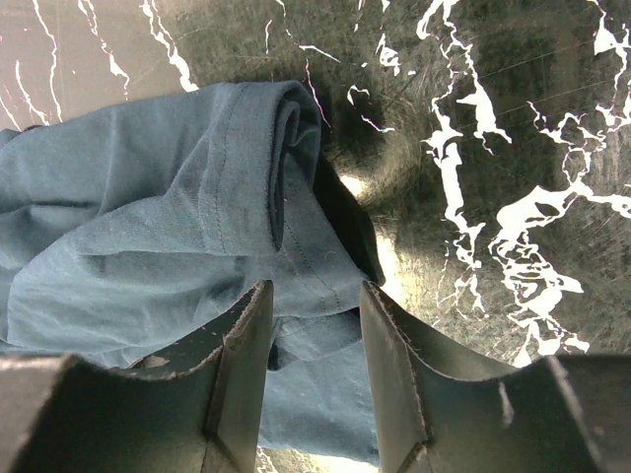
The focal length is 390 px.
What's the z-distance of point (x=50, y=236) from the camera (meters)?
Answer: Close to 0.226 meters.
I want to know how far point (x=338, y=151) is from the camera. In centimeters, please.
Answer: That's 15.8 centimeters.
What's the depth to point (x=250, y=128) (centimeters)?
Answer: 11.9 centimeters.
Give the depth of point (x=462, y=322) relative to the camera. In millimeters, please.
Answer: About 165 millimeters from the camera.
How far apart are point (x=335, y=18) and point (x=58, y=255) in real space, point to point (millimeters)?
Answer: About 148 millimeters, straight-line.
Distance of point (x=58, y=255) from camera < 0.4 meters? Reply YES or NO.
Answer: YES
